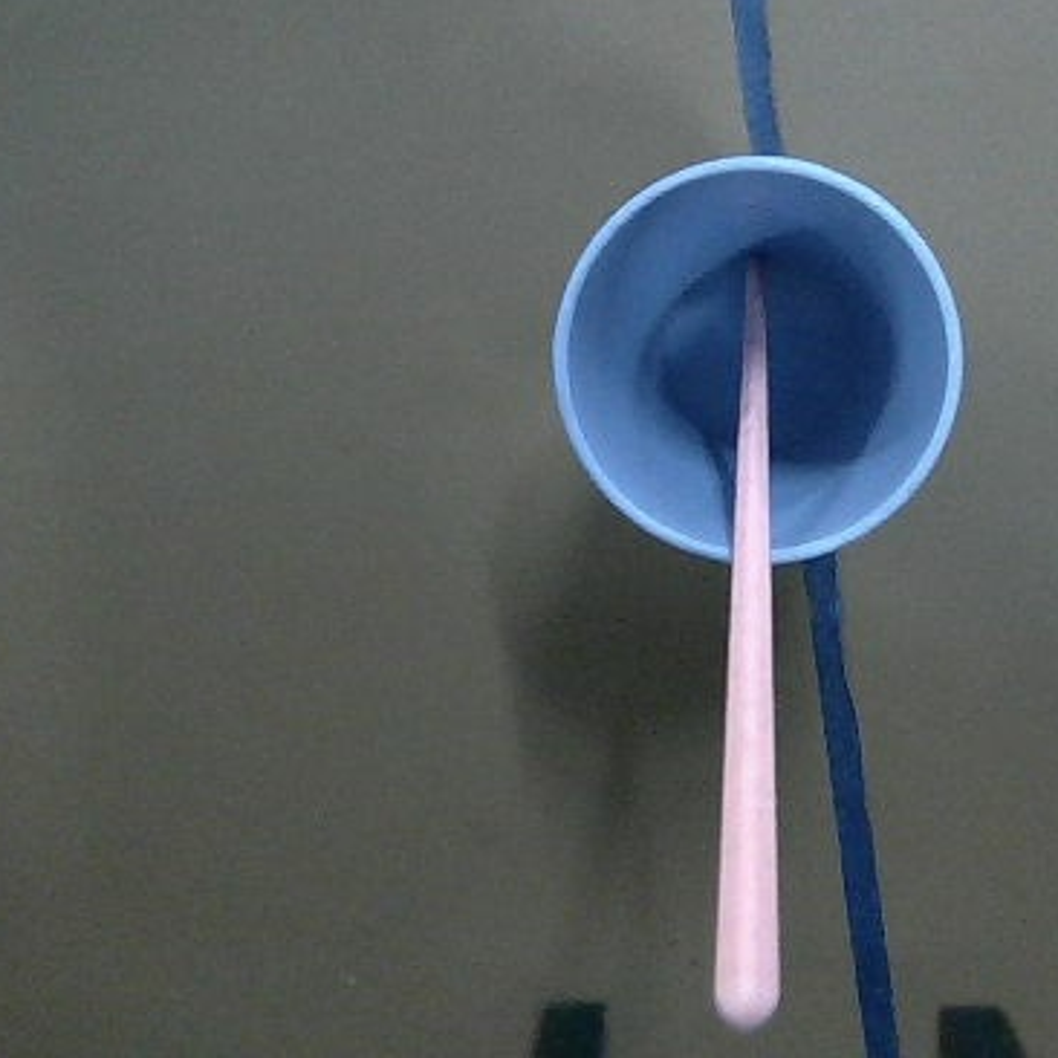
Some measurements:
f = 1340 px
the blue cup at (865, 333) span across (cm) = 8.3
